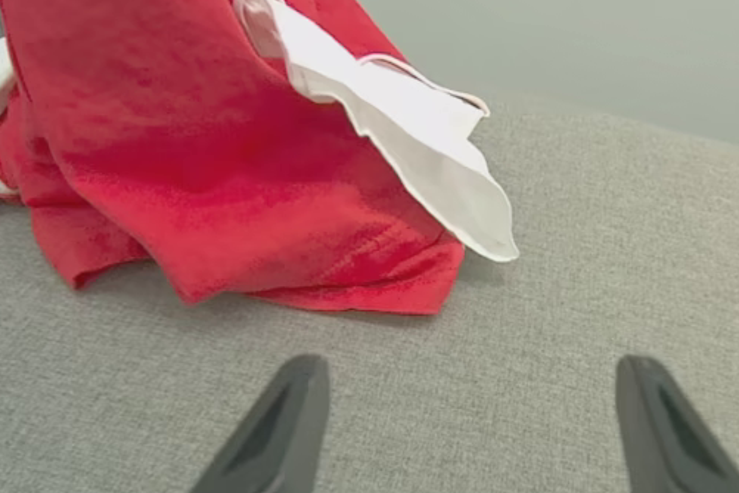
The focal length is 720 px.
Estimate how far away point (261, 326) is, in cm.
26.3
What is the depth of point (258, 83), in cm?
23.1
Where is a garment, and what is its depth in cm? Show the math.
Pixel: (171, 160)
Edges: (3, 23), (462, 252)
Size in the image = √((462 − 3)² + (252 − 23)²) = 513 px
Physical size ≈ 16.7 cm
Distance = focal length × physical size ÷ size in the image = 720 × 16.7 ÷ 513 = 23.4 cm
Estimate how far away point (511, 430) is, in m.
0.246
